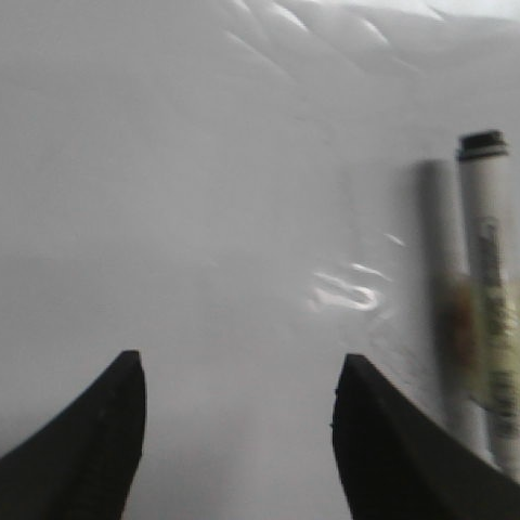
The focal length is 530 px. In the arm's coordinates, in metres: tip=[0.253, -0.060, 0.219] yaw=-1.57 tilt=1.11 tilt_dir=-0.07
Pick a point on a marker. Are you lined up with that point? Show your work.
Marker: pixel (498, 308)
Going straight down, the gripper lands at: (194, 515)
Gap right in the image ≈ 0.089 m
Gap up in the image ≈ 0.051 m
Image right, in the arm's axes = (cos(yaw), sin(yaw)) = (cos(-1.57), sin(-1.57)) = (0.001, -1.000)
Image up, in the arm's axes = (-sin(yaw), cos(yaw)) = (1.000, 0.001)
Move = gap right · image right + gap up · image up = 0.089 · (0.001, -1.000) + 0.051 · (1.000, 0.001) = (0.051, -0.089) m
Goal = tip + move = (0.253, -0.060) + (0.051, -0.089) = (0.304, -0.149) m
Distance to move = √(0.051² + (-0.089)²) = 0.103 m
Lined up (within 0.02 m)? 0.103 ≥ 0.02, so no
